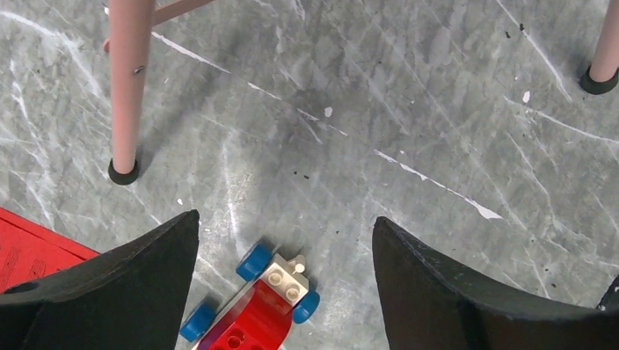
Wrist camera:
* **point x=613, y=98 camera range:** 27.5 centimetres
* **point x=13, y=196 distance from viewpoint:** 27.8 centimetres
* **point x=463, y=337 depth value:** 6.7 centimetres
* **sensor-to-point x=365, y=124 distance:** 27.5 centimetres
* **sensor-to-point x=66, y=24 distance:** 26.3 centimetres
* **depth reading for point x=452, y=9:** 26.6 centimetres
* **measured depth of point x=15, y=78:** 26.7 centimetres
